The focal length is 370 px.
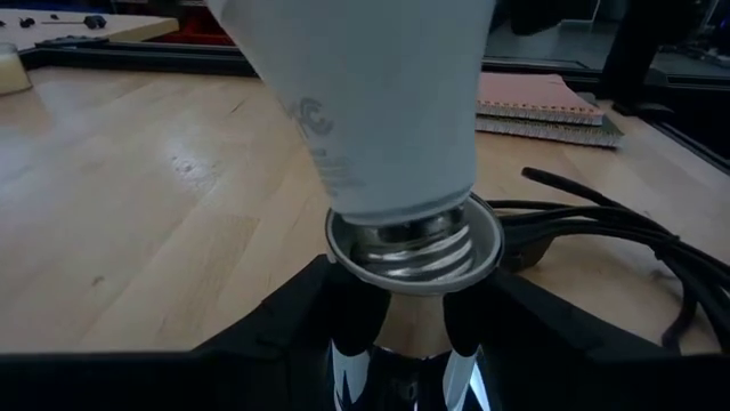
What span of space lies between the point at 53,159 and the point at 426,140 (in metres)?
0.308

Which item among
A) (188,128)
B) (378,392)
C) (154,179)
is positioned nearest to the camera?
(378,392)

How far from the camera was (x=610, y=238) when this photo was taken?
0.218 m

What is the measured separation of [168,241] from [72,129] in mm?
194

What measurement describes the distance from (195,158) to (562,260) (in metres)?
0.255

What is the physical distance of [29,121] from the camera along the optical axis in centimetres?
31.3

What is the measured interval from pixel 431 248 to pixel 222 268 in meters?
0.139

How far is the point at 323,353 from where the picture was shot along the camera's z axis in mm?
83

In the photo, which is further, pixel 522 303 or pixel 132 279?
pixel 132 279

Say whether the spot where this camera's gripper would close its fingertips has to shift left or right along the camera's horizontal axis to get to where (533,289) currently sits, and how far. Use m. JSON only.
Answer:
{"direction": "right", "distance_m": 0.027}

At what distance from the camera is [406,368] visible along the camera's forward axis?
0.093 m

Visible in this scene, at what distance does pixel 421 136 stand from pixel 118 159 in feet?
0.915

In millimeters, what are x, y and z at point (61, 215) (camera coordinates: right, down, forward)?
(-177, 4, 211)

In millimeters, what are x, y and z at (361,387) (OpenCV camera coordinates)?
(-2, 46, 95)

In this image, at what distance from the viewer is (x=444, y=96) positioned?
0.062 m

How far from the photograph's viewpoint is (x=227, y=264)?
0.614 ft

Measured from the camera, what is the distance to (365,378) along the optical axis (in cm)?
9.4

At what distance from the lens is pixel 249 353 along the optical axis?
0.056 meters

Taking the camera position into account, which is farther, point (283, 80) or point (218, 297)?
point (218, 297)

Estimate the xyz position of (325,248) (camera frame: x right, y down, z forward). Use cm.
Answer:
(-2.2, 2.2, 19.7)

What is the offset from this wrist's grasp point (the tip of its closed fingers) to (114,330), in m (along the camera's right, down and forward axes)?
(-0.115, 0.032, 0.042)

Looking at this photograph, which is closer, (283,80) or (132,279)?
(283,80)

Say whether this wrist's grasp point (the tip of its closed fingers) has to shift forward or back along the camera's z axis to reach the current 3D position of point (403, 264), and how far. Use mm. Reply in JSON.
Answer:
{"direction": "back", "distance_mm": 33}

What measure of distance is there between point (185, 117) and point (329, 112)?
32.7cm

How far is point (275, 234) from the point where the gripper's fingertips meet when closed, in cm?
11.6

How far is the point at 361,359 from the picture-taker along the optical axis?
93 millimetres

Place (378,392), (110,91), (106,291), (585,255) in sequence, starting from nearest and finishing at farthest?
(378,392) → (106,291) → (585,255) → (110,91)
